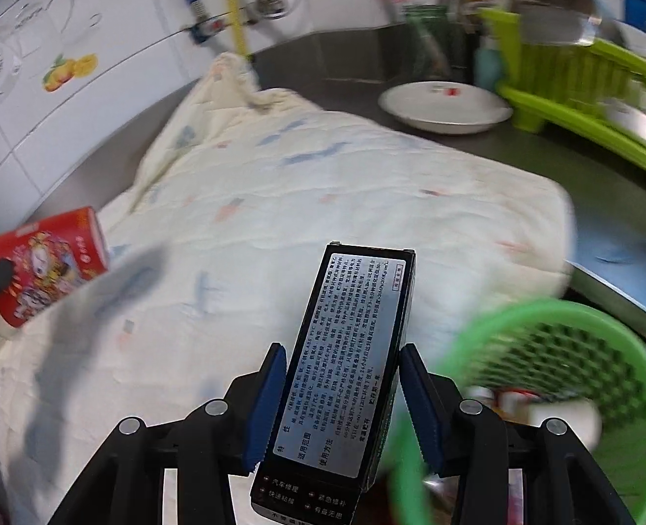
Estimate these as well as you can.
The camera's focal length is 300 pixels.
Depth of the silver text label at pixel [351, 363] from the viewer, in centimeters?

11.4 cm

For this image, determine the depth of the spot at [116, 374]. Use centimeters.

21.9 cm

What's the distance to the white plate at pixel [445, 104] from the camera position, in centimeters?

40.0 cm

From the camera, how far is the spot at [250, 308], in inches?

9.2 in

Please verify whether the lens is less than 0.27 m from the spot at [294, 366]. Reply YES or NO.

YES

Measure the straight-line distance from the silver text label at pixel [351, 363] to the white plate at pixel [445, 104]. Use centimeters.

44.4 cm

